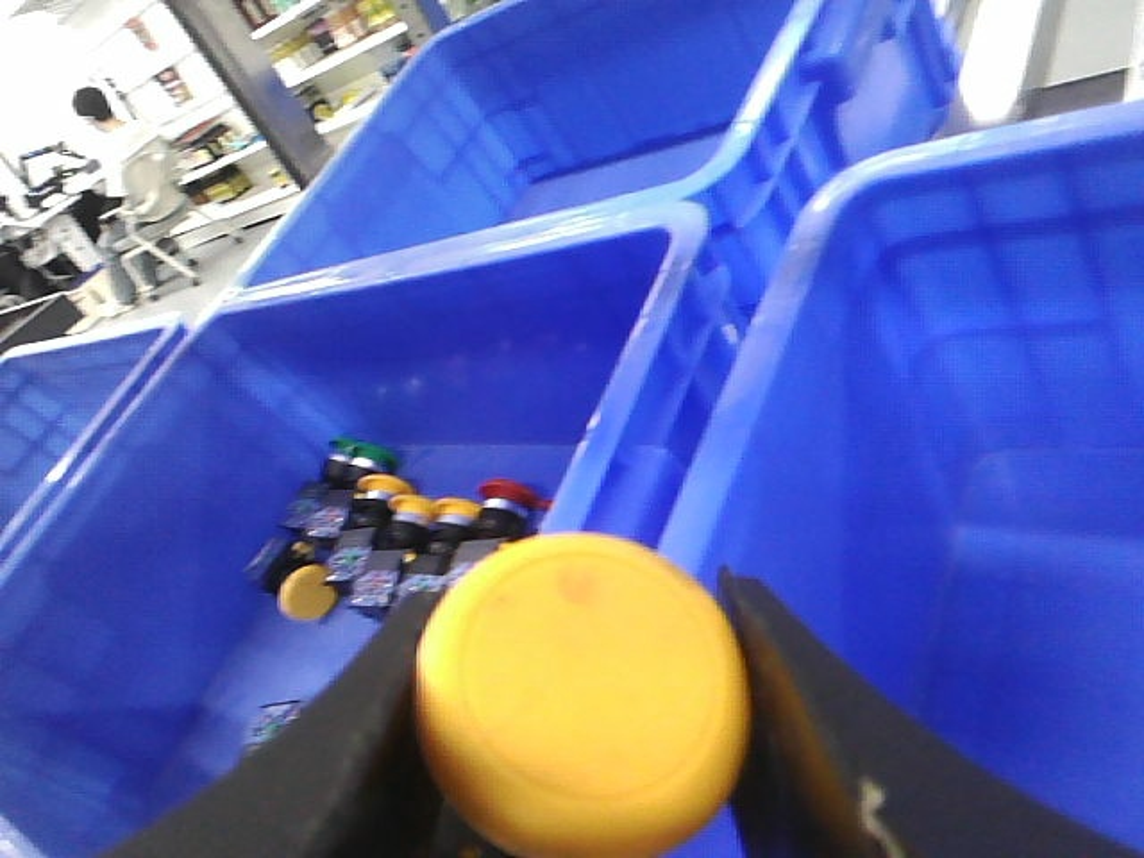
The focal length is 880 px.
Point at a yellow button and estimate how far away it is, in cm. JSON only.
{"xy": [581, 678], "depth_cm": 9.3}
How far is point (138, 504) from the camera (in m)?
0.582
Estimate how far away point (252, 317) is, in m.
0.604
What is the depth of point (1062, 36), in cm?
61.3
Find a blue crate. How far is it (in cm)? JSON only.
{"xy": [919, 460], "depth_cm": 36.0}
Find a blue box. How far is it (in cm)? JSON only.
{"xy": [471, 353], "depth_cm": 52.3}
